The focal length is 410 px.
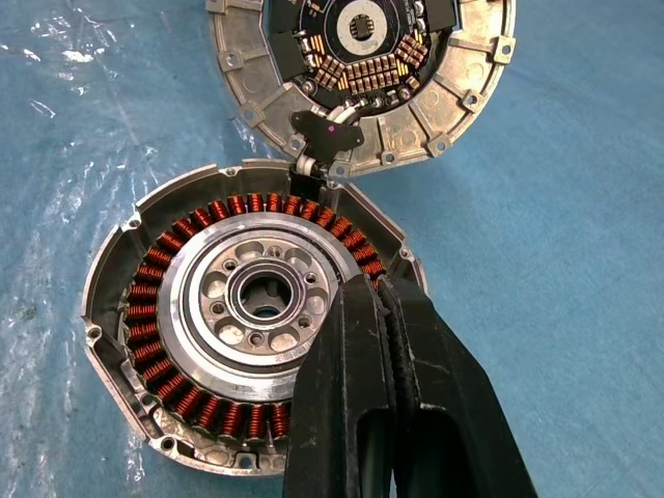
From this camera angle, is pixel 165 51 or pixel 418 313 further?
pixel 165 51

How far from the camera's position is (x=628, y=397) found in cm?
15.0

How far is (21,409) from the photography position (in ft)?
0.391

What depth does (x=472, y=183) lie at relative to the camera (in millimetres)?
194

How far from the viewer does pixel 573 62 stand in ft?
0.871

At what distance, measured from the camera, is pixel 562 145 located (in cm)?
21.9

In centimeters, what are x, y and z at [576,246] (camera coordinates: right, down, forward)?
(11.1, -0.2, 18.3)

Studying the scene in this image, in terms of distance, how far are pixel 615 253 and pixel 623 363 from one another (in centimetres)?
5.4

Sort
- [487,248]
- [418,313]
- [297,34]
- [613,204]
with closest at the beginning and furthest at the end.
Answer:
[418,313]
[297,34]
[487,248]
[613,204]

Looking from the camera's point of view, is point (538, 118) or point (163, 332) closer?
point (163, 332)

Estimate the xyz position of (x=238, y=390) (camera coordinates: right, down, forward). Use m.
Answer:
(-0.024, 0.036, 0.106)

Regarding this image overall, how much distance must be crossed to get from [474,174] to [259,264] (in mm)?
122

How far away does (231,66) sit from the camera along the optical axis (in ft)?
0.415

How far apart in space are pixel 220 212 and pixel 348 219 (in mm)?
44

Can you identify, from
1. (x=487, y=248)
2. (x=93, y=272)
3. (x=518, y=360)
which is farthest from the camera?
(x=487, y=248)

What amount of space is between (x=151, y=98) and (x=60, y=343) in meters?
0.120

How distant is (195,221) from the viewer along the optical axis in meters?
0.133

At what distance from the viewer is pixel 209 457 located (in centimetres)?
10.1

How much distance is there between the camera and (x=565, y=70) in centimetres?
26.0

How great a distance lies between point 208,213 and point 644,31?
1.170ft

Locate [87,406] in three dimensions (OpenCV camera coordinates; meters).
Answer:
(-0.073, 0.047, 0.122)

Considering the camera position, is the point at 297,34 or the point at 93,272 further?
the point at 297,34

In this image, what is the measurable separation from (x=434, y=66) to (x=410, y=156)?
3.0cm
